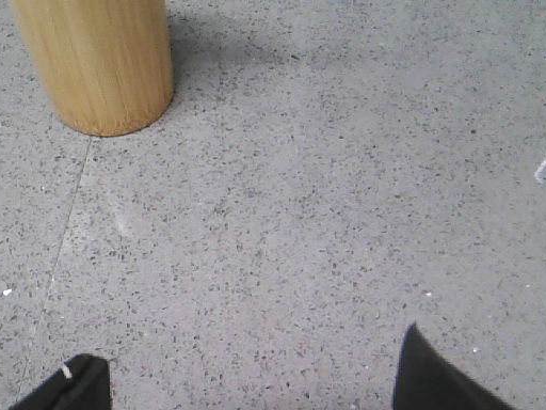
### State the lateral offset of the bamboo cylinder with respect to the gripper tips.
Around 7.7 centimeters left.

### How far does the hand need to go straight ahead to be even with the bamboo cylinder?
19.4 centimeters from the fingertips.

